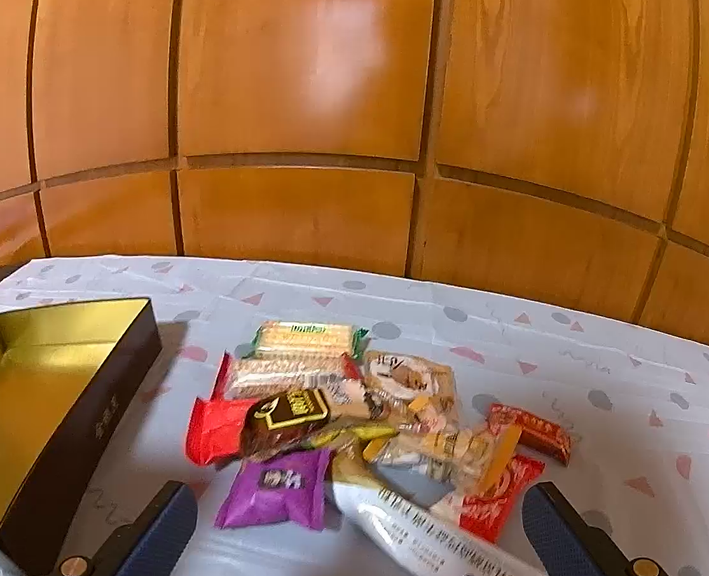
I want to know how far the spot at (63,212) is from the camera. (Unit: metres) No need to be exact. 0.62 m
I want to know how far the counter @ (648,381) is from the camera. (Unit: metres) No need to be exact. 0.37 m
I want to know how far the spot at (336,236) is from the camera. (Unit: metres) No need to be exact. 0.57 m
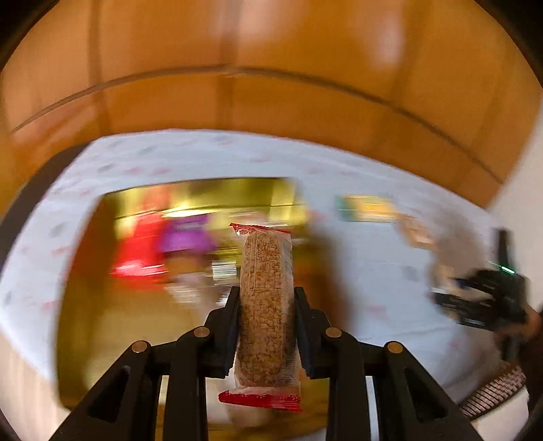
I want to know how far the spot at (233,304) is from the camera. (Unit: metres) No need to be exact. 0.10 m
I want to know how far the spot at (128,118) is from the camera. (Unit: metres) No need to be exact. 0.40 m
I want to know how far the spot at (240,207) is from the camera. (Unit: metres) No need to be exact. 0.28 m
